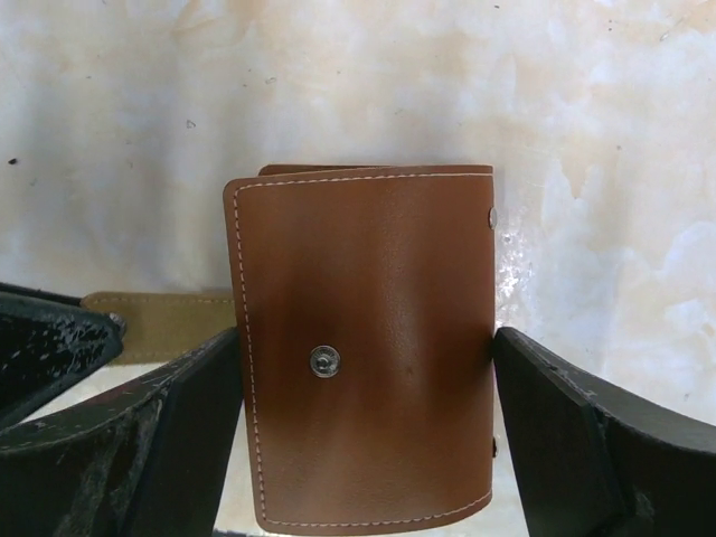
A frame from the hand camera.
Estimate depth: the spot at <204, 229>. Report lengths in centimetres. Approx. 15.7 centimetres
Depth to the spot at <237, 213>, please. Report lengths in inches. Approx. 5.3 inches
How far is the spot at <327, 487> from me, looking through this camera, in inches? Approx. 5.4 inches
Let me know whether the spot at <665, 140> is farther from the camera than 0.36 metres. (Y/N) N
